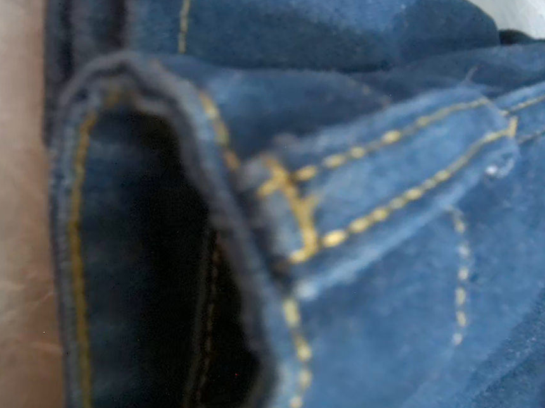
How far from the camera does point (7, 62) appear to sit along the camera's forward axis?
0.085 meters

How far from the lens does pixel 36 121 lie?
8.8 cm

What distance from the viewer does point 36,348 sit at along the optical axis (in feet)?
0.284

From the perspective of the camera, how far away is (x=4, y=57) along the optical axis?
84mm

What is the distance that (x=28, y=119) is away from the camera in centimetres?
8.7

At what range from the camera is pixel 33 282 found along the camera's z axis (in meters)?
0.087

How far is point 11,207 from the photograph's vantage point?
0.276 feet
